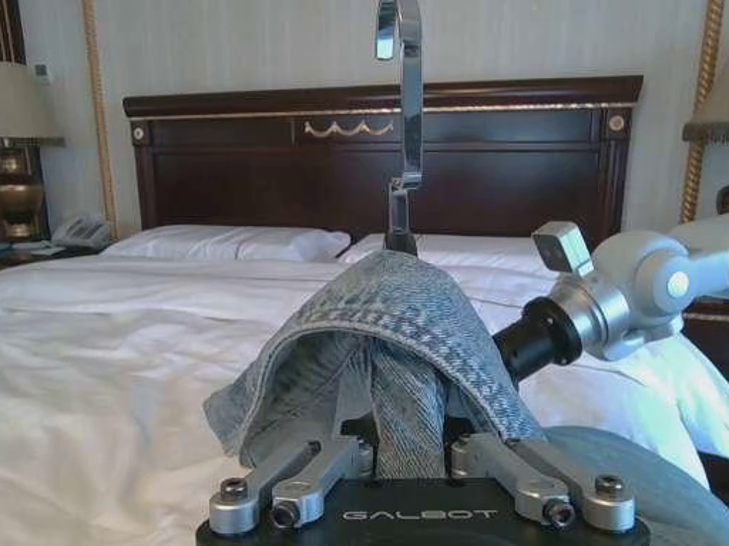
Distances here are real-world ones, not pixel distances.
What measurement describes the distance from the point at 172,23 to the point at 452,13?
3.698 ft

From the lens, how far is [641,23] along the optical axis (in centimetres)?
177.1

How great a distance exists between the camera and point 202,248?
1949 mm

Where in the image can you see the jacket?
(405, 367)

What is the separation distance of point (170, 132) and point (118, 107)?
315mm

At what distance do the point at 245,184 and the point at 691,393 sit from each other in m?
1.80

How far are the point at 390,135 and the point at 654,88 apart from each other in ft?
2.87

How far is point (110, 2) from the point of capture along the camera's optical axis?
2376 millimetres

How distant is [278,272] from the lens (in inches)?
54.12

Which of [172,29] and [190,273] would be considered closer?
[190,273]

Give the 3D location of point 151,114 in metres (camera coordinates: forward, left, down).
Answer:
(2.329, 0.867, -0.646)

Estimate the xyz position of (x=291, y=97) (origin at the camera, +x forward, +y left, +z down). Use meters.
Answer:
(2.134, 0.272, -0.655)

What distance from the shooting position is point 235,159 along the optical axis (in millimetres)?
2269

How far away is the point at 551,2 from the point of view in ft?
6.06

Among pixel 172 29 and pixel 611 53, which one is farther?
pixel 172 29

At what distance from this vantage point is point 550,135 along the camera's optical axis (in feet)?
6.19

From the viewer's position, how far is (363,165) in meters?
2.11

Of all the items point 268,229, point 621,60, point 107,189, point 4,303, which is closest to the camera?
point 4,303
